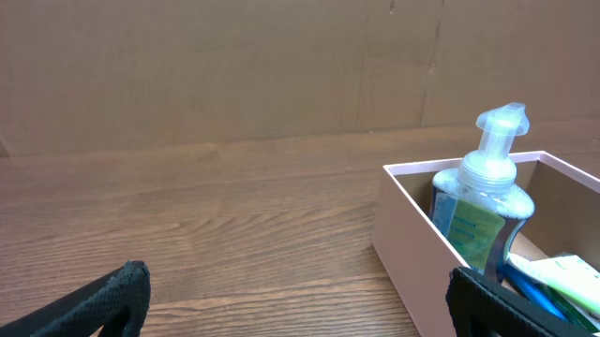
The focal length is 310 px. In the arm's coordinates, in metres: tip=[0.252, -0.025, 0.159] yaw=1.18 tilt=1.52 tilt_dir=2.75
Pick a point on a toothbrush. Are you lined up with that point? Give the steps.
Toothbrush: pixel (577, 288)
Spot straight below the gripper: below the image
Error right in the image ~ 0.240 m
Error up in the image ~ 0.112 m
Image right, in the arm's axes = (cos(yaw), sin(yaw)) = (cos(1.18), sin(1.18)) = (0.381, 0.925)
Image up, in the arm's axes = (-sin(yaw), cos(yaw)) = (-0.925, 0.381)
Move = error right * image right + error up * image up = 0.240 * (0.381, 0.925) + 0.112 * (-0.925, 0.381) = (-0.012, 0.265) m
Goal = tip + move = (0.252, -0.025) + (-0.012, 0.265) = (0.240, 0.240) m
Distance to move = sqrt((-0.012)**2 + 0.265**2) = 0.265 m
Lined up (within 0.02 m)? 0.265 >= 0.02, so no
